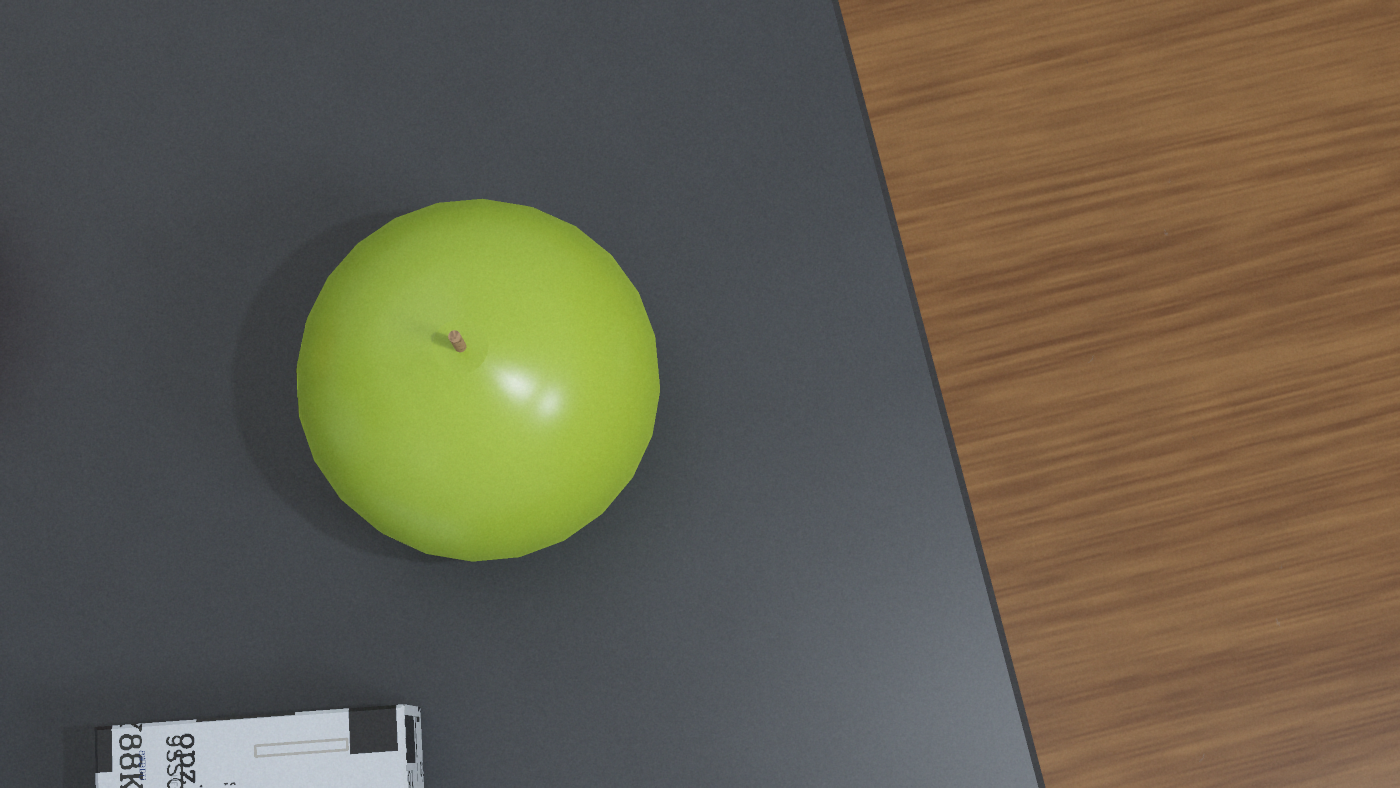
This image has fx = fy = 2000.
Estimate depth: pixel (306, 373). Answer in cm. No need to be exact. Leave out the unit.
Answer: 43
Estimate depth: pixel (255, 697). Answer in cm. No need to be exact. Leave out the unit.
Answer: 48
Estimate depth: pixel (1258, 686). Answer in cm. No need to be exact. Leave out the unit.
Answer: 129
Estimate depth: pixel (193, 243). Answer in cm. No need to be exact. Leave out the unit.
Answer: 49
